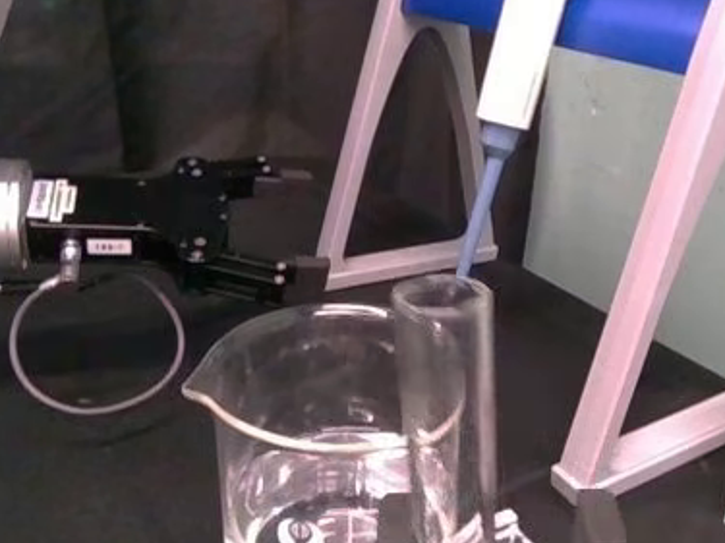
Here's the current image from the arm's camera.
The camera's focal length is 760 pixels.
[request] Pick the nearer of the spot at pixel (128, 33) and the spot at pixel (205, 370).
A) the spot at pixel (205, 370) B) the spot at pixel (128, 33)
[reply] A
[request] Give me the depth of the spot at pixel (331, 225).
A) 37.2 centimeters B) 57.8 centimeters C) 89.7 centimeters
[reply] B
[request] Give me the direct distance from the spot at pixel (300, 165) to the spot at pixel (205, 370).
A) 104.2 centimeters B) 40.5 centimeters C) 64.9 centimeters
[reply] C
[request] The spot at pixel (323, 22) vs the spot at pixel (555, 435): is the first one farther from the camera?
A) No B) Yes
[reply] B
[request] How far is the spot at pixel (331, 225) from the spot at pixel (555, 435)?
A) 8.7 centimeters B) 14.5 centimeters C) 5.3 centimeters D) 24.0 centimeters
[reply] D
